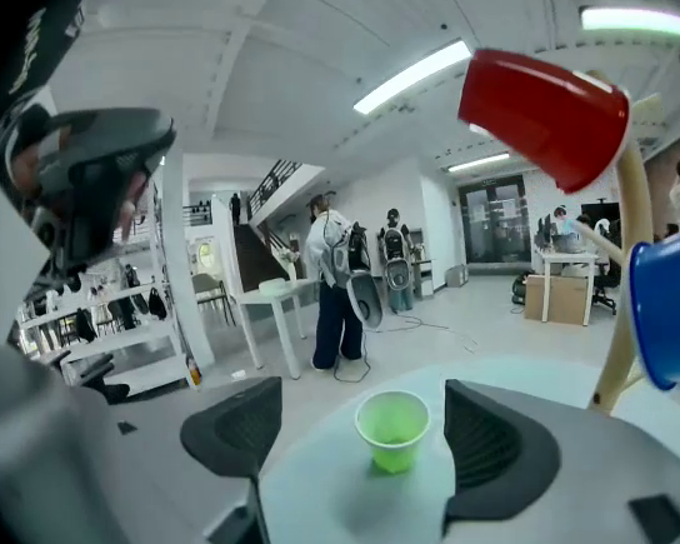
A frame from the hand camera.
Question: Where along the depth axis is the surface at column 443, row 156, counting from the camera? Round it.
Answer: Around 3.5 m.

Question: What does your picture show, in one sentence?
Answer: It shows a gripper over a pale table with a green cup between its jaws, coloured cups on a wooden stand to the right, and people in a white workspace behind.

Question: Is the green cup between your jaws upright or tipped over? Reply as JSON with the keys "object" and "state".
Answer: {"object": "green cup", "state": "upright"}

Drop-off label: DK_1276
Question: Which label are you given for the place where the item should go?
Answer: DK_1276

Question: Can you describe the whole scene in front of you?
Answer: My dark gripper jaws are on either side of a small green cup on a pale round table, with a red cup and a blue cup hanging on a wooden stand to the right. Behind it is a bright, white-walled workspace where people wearing backpack-like gear stand near a white table. Further back there are desks, shelves and a railing on an upper level.

Question: How far is the surface at column 443, row 156 away from the white table at column 269, row 297? Round it.
Answer: Around 4.4 m.

Question: farther from camera: the surface at column 378, row 215 than the surface at column 468, row 323? (Y/N)
Answer: Y.

Question: Between the white table at column 269, row 297 and the surface at column 363, row 347, which is nearer the lens?
Answer: The white table at column 269, row 297.

